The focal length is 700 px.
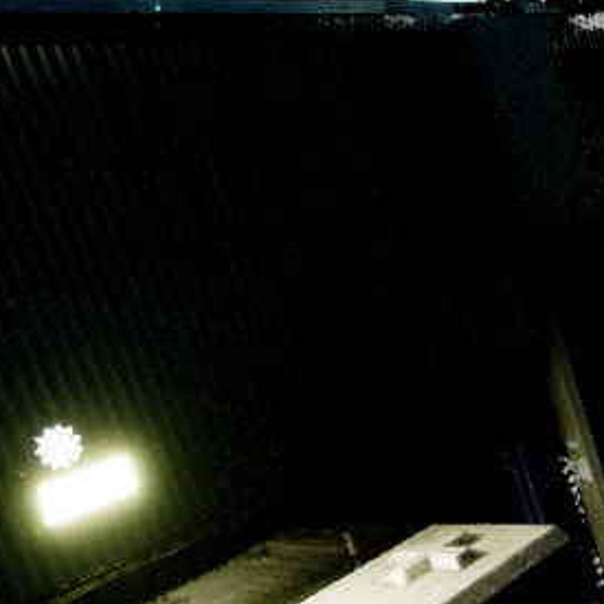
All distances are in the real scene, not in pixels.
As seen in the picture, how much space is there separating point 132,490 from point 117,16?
2.25 meters

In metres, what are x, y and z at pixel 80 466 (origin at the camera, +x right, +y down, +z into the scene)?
(-0.98, 0.74, 3.06)

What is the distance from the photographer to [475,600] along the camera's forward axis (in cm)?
275

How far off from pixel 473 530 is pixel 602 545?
6.70 feet

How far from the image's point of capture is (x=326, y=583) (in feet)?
12.7

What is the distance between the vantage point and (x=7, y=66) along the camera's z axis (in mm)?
3610

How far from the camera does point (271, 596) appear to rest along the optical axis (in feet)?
12.0

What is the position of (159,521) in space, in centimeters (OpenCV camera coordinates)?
(-70, 110, 335)

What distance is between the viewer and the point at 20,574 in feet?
9.77

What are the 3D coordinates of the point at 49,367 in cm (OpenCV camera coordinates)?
(-116, 33, 330)

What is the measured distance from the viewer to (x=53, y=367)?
10.9ft

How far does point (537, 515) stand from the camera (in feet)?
15.7

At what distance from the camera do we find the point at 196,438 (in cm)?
357

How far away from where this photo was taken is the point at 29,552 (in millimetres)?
3022
